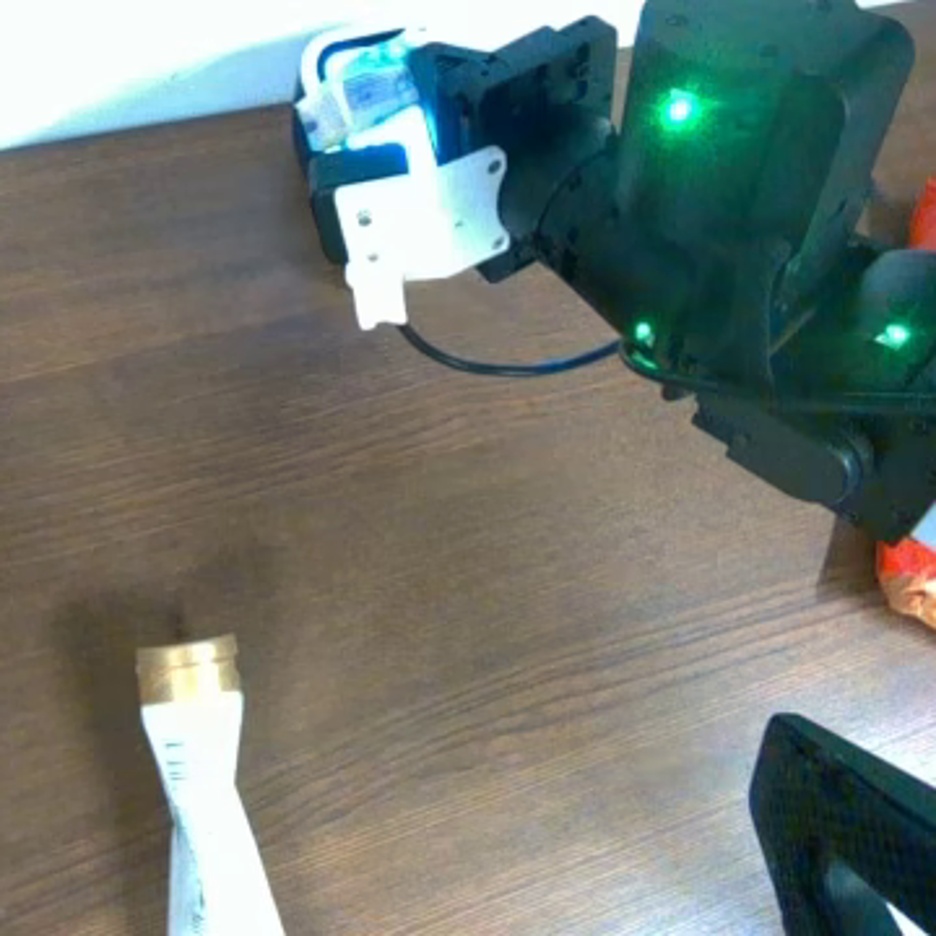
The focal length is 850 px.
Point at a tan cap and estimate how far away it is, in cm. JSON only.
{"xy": [183, 672], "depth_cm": 38.7}
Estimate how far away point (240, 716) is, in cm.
43.8
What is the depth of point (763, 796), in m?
0.092
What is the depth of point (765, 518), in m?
0.519
